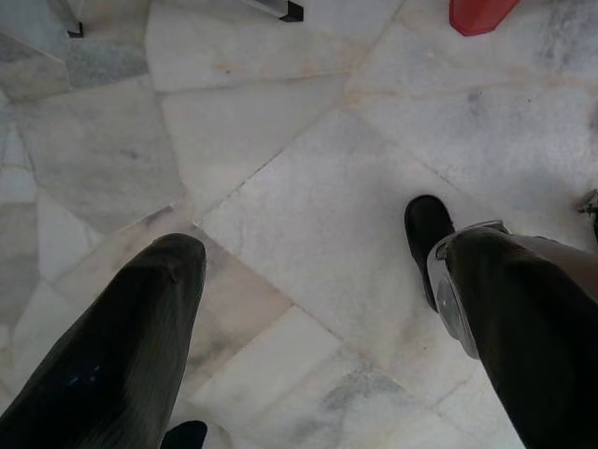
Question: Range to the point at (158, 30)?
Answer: About 0.662 m

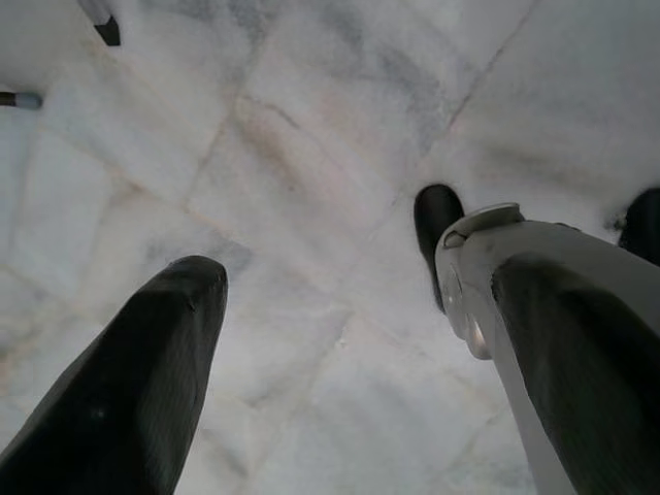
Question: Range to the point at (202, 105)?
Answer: About 0.615 m

